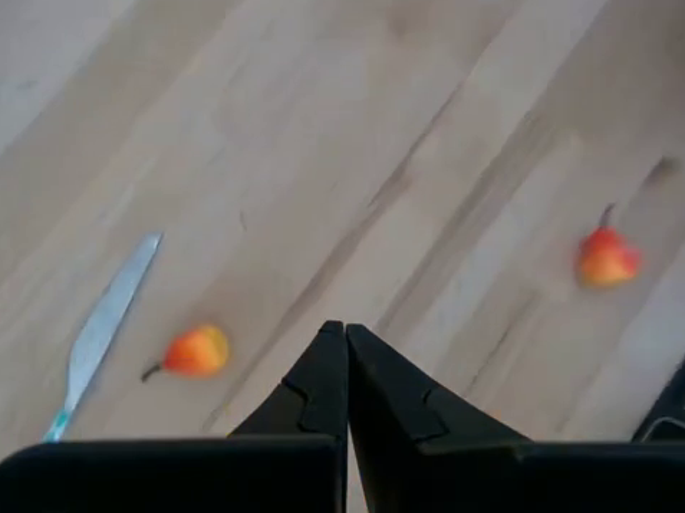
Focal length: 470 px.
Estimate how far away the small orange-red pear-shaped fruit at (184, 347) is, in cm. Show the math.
True span ≈ 2.3 cm
Opposite edges: (184, 333), (186, 375)
Span in pixels = √((186 - 184)² + (375 - 333)²) = 42 px
Distance from the camera = focal length × true span / span in pixels = 470 × 2.3 / 42 = 25.7 cm
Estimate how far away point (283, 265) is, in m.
0.279
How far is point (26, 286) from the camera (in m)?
0.260
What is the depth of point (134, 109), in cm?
27.3
